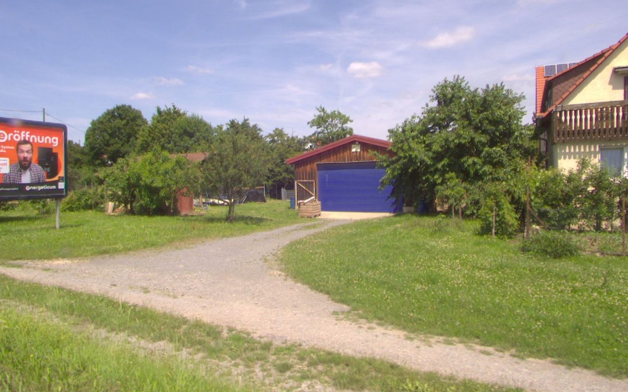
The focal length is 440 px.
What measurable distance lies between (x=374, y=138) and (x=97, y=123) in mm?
43521

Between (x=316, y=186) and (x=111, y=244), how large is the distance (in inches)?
724

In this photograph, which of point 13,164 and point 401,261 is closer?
point 401,261

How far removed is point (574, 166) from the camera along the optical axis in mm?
17182

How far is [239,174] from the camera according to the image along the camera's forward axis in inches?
853

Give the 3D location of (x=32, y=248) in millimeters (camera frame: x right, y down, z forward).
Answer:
(-8110, 1448, 12073)

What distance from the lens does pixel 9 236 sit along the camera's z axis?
557 inches

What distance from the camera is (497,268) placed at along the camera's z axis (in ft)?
29.2

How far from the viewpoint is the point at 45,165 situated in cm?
1615

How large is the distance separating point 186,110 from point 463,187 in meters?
44.4

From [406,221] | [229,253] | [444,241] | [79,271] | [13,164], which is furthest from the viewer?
[406,221]

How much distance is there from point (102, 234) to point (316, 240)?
7436 millimetres

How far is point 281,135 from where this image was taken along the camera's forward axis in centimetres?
6474

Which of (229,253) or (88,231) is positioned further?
(88,231)

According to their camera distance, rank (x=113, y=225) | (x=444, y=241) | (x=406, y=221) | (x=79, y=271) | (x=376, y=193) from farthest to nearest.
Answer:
(x=376, y=193)
(x=406, y=221)
(x=113, y=225)
(x=444, y=241)
(x=79, y=271)

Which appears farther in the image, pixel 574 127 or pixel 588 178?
pixel 574 127

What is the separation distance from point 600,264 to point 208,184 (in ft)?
48.5

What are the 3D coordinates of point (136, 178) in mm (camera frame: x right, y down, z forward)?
(-9071, -883, 21610)

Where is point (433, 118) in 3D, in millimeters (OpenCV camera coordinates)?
(5979, -3799, 22370)

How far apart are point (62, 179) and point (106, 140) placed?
1776 inches

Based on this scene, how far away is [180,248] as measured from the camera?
13.5 meters

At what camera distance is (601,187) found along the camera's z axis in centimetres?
1545

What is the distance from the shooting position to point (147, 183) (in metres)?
21.2
